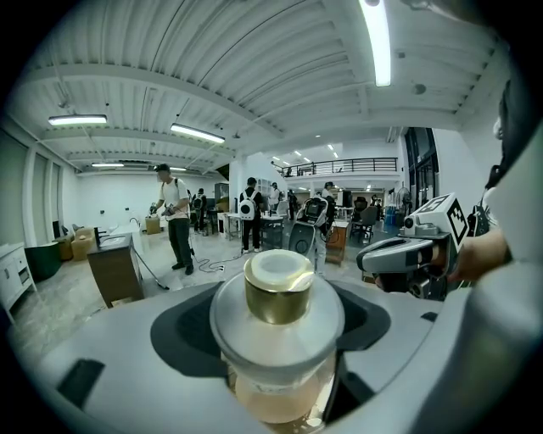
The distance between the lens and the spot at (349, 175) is 6.7 m.
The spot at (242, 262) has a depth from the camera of 2.4 m.
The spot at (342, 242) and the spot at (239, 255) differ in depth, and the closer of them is the spot at (342, 242).
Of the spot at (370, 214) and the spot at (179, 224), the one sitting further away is the spot at (370, 214).
